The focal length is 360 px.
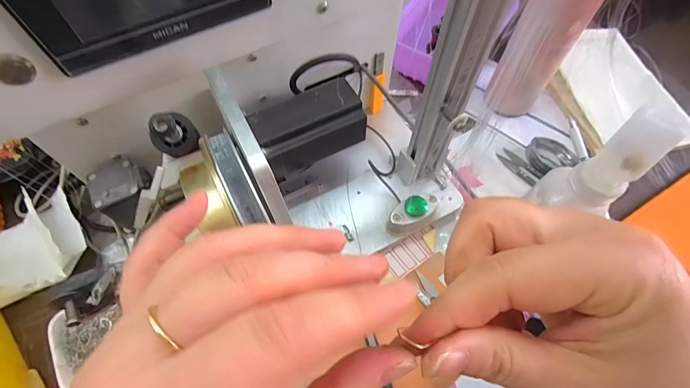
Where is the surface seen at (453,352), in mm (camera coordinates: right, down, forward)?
(34, 51, 113)

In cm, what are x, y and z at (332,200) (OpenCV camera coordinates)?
(-1.4, 0.8, 40.9)

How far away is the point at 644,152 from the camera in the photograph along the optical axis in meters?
0.28

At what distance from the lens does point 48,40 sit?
19.6cm

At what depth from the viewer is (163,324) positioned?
0.301 ft

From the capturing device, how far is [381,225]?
0.40 m

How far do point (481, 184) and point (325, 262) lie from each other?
37.6cm

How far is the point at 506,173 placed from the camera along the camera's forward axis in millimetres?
450

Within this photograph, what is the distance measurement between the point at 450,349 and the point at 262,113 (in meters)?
0.28

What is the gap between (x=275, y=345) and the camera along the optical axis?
83 millimetres

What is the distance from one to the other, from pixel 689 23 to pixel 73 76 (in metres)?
2.00

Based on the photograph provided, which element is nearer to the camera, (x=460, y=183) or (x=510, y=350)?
(x=510, y=350)

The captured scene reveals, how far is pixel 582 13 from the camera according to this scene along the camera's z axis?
35.9cm

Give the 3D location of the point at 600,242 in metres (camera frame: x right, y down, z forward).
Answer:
(0.080, 0.015, 0.115)

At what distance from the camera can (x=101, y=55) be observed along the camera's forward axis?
0.22m

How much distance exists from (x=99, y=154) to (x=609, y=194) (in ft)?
1.46

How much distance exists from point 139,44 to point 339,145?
195 millimetres

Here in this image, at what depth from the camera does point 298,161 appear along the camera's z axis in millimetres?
352

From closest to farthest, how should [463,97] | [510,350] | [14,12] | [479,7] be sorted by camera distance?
[510,350] < [14,12] < [479,7] < [463,97]

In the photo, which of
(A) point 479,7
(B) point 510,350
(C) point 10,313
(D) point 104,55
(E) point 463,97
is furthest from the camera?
(C) point 10,313

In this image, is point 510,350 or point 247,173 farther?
point 247,173

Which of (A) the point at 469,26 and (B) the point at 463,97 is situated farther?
(B) the point at 463,97

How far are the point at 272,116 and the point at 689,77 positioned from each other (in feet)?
5.89
